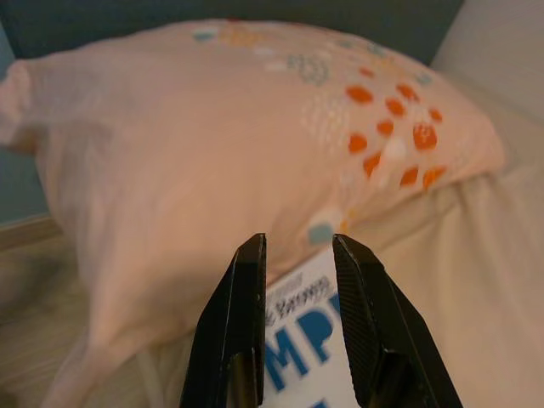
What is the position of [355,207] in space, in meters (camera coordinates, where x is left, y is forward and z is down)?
(-0.087, 0.359, 0.008)

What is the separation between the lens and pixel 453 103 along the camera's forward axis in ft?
1.56

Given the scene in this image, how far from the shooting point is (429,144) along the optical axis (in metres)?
0.41

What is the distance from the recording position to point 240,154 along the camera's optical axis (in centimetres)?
30.8

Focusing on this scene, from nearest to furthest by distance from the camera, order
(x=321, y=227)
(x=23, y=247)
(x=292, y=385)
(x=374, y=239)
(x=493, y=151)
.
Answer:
(x=292, y=385) < (x=321, y=227) < (x=374, y=239) < (x=493, y=151) < (x=23, y=247)

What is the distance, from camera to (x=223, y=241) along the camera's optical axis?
0.940ft

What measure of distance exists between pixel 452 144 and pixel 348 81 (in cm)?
16.3

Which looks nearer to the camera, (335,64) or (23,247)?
(335,64)

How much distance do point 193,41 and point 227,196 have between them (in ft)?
0.74

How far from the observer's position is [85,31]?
452 mm

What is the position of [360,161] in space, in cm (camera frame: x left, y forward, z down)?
(-9.0, 35.3, -4.0)

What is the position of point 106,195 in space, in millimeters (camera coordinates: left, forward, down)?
(132, 275, -4)

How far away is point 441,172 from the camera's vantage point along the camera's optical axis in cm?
43.3

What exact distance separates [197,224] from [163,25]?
1.174 ft

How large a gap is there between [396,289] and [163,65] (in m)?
0.35

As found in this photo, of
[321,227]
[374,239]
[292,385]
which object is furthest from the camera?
[374,239]

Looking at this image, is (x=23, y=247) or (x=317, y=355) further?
(x=23, y=247)

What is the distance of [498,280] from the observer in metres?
0.40

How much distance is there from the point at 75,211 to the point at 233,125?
15.6 centimetres

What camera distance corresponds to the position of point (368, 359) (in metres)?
0.07

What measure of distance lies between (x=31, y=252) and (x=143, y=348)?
0.75 metres

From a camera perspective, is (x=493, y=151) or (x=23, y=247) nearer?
(x=493, y=151)

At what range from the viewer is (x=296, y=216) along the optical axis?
32.3 cm
